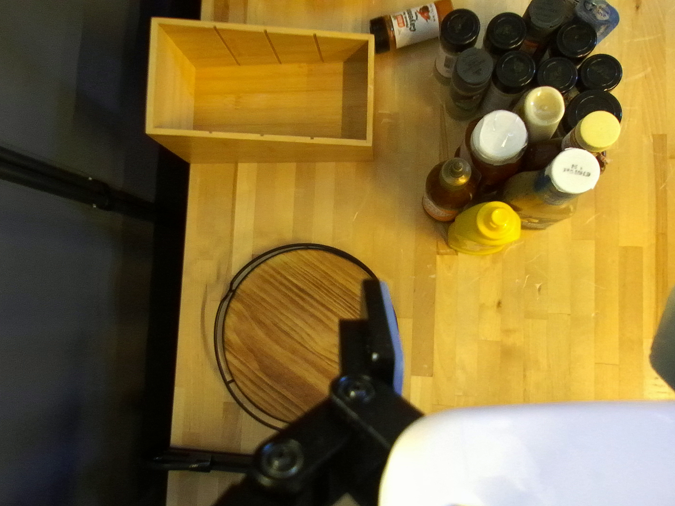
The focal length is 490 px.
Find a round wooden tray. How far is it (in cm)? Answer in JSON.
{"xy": [294, 292], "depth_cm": 65.4}
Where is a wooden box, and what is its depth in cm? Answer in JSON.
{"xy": [260, 93], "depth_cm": 70.1}
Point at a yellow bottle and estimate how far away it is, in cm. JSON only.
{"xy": [485, 227], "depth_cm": 51.6}
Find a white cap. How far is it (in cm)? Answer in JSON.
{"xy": [500, 132], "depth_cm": 51.1}
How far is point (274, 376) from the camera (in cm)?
64.9
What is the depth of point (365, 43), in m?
0.632
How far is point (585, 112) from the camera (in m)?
0.520
